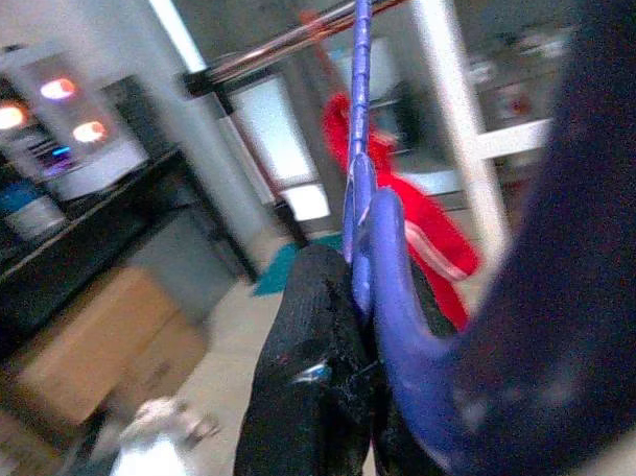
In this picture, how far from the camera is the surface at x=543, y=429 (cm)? 5.4 centimetres
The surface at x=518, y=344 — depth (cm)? 5.5 centimetres
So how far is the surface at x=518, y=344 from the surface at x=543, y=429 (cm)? 1.1 centimetres
